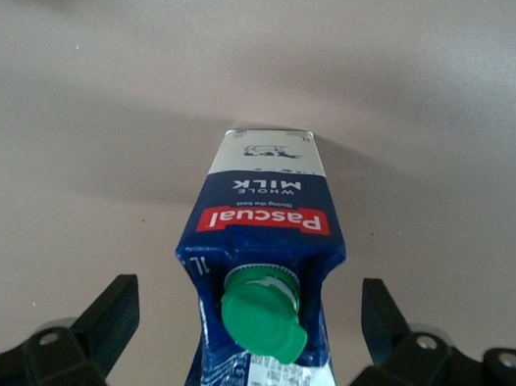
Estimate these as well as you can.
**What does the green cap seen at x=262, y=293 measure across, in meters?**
That'd be about 0.027 m.

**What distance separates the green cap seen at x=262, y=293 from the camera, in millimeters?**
I'd say 134 mm.

